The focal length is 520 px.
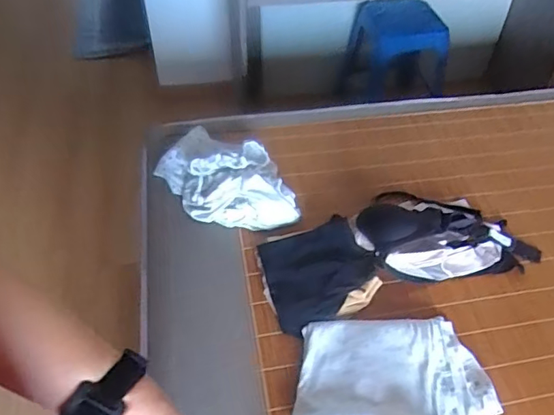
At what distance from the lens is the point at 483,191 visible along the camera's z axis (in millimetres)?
1096

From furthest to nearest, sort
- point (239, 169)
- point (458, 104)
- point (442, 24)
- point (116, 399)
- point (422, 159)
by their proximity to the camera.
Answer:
point (442, 24) > point (458, 104) > point (422, 159) > point (239, 169) > point (116, 399)

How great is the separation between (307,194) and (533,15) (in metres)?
1.406

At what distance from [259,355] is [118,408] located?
0.490 m

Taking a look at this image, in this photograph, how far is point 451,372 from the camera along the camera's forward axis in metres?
0.792

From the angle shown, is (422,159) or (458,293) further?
(422,159)

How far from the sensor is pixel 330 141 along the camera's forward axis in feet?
3.910

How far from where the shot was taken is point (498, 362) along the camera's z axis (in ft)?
2.752

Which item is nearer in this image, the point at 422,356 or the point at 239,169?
the point at 422,356

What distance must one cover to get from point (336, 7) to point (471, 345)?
1.207 meters

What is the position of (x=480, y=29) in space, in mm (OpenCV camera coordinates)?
(799, -701, 2017)

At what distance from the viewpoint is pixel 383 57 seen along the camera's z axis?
79.03 inches

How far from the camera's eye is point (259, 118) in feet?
4.049

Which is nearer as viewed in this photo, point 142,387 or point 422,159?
point 142,387

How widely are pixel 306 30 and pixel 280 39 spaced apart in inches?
4.18

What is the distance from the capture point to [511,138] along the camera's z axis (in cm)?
122.0

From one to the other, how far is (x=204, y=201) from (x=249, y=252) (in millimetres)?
133

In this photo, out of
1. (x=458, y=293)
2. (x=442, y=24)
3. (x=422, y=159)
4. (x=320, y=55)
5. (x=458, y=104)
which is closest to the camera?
(x=458, y=293)

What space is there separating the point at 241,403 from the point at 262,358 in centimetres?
7.4

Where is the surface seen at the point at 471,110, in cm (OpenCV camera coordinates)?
(47.9, -23.9, 126.2)

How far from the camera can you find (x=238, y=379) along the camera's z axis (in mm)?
822

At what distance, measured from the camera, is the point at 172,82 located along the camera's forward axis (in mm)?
2199

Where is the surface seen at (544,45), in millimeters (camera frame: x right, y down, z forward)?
(1072, -653, 2045)
